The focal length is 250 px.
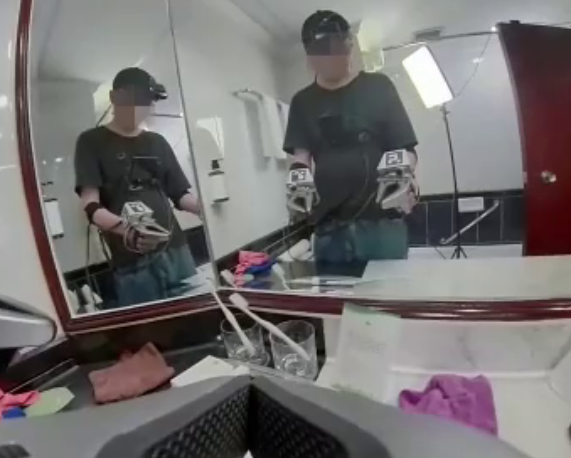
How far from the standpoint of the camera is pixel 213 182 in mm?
924

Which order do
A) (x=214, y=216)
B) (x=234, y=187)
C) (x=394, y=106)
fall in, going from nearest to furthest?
(x=394, y=106), (x=214, y=216), (x=234, y=187)

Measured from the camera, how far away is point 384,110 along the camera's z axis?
835mm

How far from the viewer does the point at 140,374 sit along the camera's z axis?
415 mm

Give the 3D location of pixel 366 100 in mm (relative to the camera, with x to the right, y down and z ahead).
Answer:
(290, -452, 838)

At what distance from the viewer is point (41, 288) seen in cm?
40.1

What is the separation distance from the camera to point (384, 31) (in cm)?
150.0

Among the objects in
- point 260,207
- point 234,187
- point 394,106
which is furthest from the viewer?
point 260,207

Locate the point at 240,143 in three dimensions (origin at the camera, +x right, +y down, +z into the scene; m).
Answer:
(-0.216, -0.418, 1.192)

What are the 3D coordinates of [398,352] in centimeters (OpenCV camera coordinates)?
(19.6, 20.7, 39.1)

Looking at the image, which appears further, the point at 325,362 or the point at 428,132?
the point at 428,132

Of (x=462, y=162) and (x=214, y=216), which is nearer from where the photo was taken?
(x=214, y=216)

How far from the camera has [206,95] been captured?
1009 mm

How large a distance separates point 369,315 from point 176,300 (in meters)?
0.399

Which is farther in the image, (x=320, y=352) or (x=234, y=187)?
(x=234, y=187)

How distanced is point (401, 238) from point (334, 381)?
70.8cm

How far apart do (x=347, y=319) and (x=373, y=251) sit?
2.141 ft

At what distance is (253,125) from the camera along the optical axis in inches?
51.75

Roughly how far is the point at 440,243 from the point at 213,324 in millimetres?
2304

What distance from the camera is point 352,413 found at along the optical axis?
0.238 feet

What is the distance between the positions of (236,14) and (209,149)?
961 mm

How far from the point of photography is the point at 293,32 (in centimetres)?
150.8

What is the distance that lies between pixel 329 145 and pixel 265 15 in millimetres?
1106
